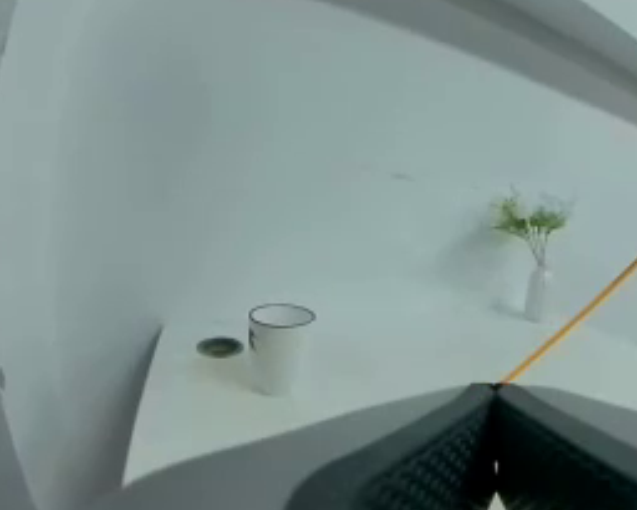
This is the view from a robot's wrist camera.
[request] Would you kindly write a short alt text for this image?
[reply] A robot gripper's view of a pale tabletop with a mug and a small vase of greenery.
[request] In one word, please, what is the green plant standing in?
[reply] Vase
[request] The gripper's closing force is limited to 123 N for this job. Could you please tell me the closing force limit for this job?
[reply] 123 N
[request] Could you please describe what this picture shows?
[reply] A gripper with dark textured fingers is in front of a white table holding a white mug with a dark rim, a small dark round object and a white vase of greenery, with a thin orange stick-like object at the right.
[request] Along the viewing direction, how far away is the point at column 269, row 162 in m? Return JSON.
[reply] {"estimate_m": 0.649}
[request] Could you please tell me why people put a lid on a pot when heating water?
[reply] A lid keeps the heat in, so the water boils faster.
